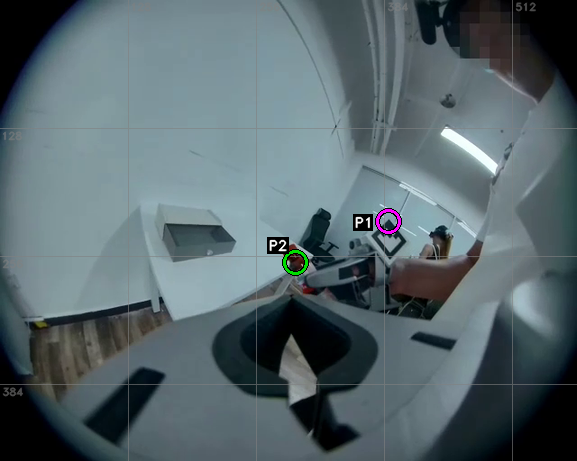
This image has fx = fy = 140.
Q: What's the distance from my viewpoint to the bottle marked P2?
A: around 23.9 centimeters
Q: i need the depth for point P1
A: around 19.9 centimeters
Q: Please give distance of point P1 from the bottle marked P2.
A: around 17.5 centimeters
